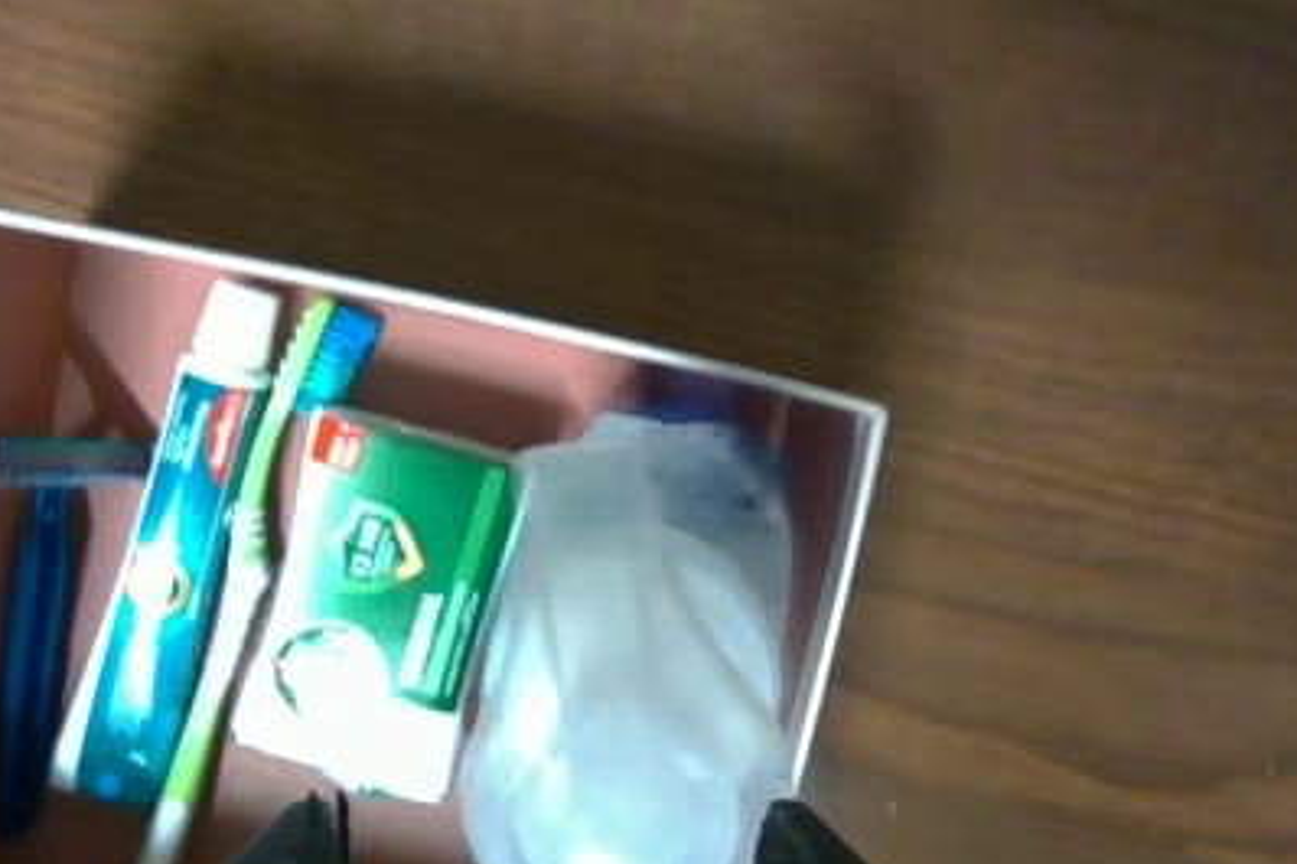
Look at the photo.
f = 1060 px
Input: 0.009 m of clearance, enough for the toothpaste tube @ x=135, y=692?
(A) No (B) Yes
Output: A
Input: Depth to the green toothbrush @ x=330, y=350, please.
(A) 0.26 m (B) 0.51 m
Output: A
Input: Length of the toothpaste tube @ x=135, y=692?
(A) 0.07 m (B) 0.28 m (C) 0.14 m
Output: C
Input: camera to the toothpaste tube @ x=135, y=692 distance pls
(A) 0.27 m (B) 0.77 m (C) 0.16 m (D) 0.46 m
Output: A
